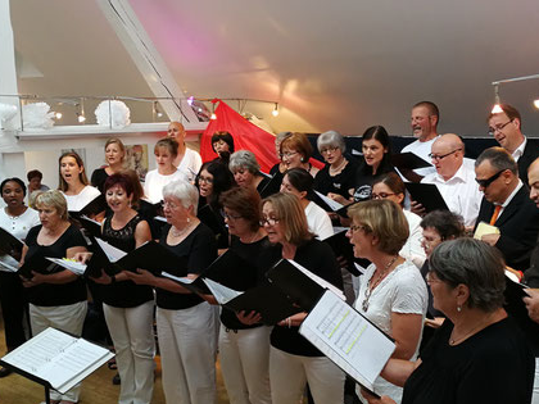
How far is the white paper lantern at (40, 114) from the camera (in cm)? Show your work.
Edges: (21, 115), (54, 115)
True size: about 33.6 cm
Size in the image = 54 - 21 = 33 px
Focal length: about 660 px
Distance = focal length * true size / size in the image = 660 * 33.6 / 33 = 672.0 cm
